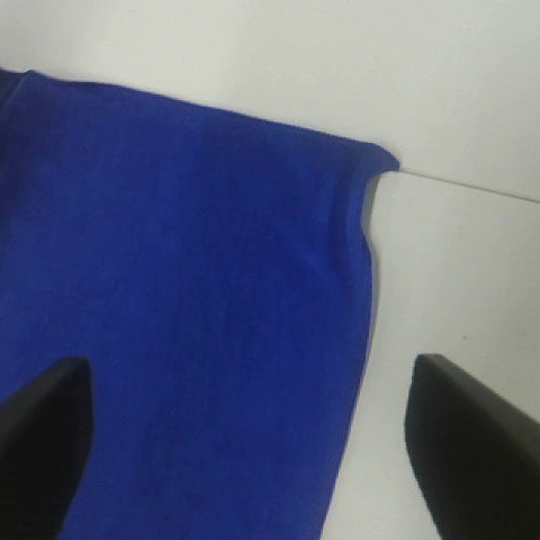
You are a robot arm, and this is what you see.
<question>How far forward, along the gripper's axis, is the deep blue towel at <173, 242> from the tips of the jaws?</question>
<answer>Around 23.6 centimetres</answer>
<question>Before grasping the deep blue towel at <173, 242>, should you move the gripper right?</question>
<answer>No</answer>
